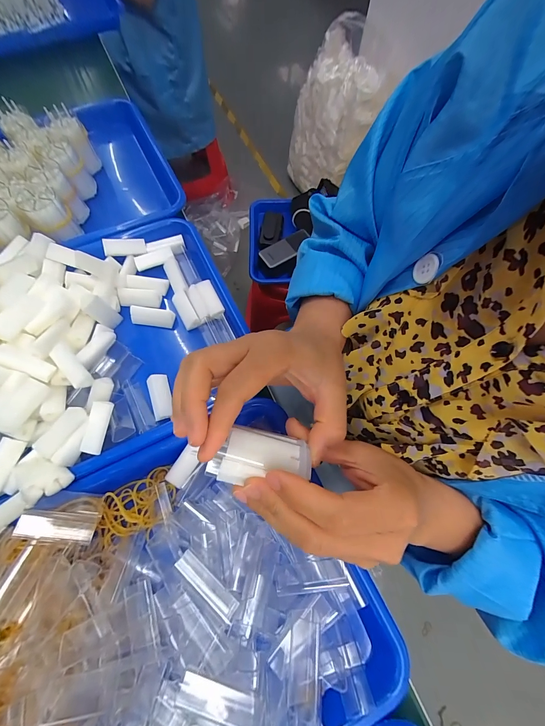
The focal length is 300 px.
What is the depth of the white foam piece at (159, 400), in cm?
30.3
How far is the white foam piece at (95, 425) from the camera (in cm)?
26.4
